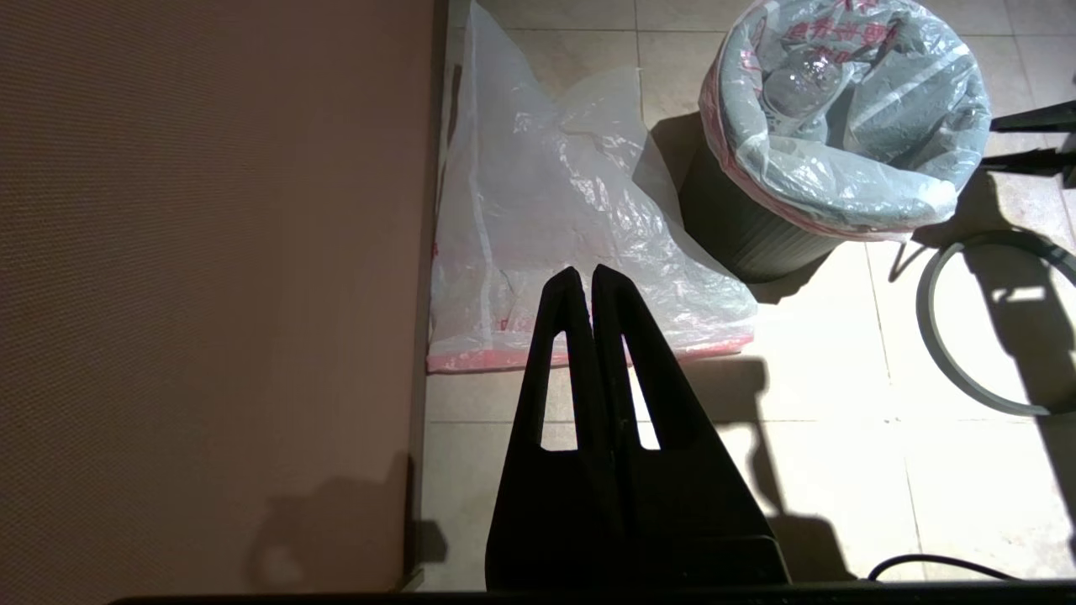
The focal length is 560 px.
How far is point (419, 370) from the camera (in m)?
0.67
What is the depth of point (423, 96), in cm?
70.8
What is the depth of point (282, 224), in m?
0.32
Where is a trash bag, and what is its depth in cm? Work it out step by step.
Position in the image: (857, 170)
Endpoints: (703, 120), (989, 120)
Span in pixels = 989 - 703 = 286 px
Physical span ≈ 26.0 cm
Distance from the camera = focal length × physical span / span in pixels = 560 × 26.0 / 286 = 50.9 cm
